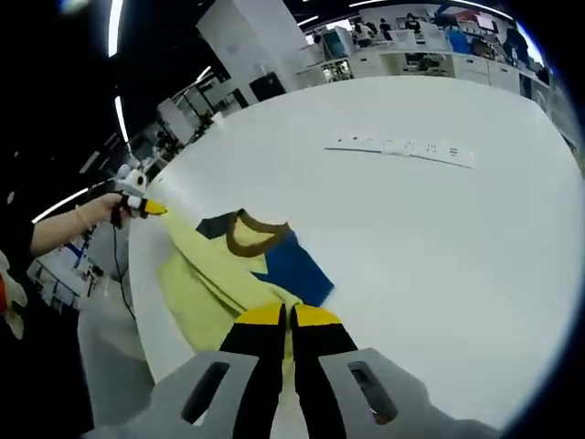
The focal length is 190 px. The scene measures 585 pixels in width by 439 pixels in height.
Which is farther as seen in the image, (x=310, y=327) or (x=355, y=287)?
(x=355, y=287)

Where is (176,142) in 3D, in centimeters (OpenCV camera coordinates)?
(-325.6, -228.1, 465.6)

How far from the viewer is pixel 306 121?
53.1cm

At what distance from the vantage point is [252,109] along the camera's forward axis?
1101 mm

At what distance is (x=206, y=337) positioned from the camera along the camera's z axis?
21.6 centimetres

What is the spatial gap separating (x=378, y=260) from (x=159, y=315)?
1.310 feet

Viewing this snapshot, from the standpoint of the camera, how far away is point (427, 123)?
28.9 centimetres

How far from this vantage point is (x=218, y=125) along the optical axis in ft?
4.381

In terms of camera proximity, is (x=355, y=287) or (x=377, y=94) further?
(x=377, y=94)

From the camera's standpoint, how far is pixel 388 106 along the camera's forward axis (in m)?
0.395

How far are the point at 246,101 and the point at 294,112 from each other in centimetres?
297.1

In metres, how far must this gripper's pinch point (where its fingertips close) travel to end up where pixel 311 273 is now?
0.085

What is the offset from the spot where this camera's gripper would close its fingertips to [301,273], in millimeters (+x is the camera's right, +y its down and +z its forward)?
(3, 5, 90)

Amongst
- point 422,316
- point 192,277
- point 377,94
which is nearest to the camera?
point 422,316

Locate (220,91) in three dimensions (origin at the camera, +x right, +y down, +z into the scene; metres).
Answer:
(-1.843, -3.522, 4.191)

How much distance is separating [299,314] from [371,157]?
293mm

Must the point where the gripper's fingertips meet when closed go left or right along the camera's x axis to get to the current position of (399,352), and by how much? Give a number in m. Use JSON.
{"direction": "right", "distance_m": 0.088}

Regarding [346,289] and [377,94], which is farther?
[377,94]

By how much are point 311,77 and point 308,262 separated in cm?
307.3

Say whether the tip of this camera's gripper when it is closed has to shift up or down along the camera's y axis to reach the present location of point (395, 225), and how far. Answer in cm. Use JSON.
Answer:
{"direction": "up", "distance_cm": 4.9}

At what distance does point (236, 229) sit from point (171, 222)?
13.6 centimetres

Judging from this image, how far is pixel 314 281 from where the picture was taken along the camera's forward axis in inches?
8.00

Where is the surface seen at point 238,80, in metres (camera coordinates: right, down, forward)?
(-0.854, -2.367, 2.591)

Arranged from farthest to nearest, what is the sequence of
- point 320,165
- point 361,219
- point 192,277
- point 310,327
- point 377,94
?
point 377,94, point 320,165, point 192,277, point 361,219, point 310,327

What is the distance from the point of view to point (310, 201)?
300mm

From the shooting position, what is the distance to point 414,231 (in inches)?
7.42

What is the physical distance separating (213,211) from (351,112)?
43.9cm
